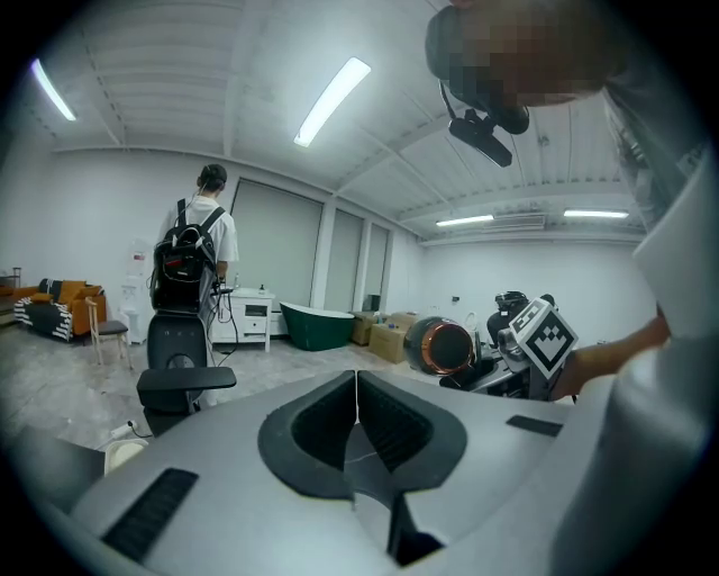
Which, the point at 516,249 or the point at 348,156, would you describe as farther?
the point at 516,249

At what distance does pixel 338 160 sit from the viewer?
218.3 cm

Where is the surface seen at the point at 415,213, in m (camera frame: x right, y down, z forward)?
(1.221, -1.616, 3.412)

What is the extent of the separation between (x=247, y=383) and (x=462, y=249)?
16.236 ft

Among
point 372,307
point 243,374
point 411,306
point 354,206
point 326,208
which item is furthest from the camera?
point 411,306

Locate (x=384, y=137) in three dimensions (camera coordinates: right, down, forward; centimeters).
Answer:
(31.9, -183.4, 167.2)

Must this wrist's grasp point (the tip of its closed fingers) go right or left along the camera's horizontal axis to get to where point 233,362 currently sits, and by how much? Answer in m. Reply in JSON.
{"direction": "left", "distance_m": 1.411}

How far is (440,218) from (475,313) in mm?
2291

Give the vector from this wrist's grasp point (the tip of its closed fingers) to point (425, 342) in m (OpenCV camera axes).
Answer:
(0.071, 0.012, 0.080)

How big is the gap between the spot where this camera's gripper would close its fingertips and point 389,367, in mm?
2364

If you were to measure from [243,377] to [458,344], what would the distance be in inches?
75.32

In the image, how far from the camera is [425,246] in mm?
4771

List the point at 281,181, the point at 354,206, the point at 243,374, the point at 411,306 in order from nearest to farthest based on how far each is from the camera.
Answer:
the point at 243,374, the point at 281,181, the point at 354,206, the point at 411,306

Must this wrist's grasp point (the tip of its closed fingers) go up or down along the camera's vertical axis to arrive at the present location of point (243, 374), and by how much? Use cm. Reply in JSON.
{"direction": "down", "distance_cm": 82.5}

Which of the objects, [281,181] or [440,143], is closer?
[440,143]

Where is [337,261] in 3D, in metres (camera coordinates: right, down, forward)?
(-0.416, -0.515, 3.307)

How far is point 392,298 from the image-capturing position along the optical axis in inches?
165.35

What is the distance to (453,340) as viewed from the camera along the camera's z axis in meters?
0.178

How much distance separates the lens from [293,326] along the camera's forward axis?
222.7 cm

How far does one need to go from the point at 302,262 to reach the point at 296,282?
1.235ft

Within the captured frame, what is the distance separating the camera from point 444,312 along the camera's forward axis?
4255 mm

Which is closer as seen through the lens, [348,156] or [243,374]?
[243,374]

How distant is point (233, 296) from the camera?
1738 mm

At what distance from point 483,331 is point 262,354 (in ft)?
14.642

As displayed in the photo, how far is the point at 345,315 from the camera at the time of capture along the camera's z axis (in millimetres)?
2771

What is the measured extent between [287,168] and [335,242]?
1.562 meters

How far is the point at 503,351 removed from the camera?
0.647ft
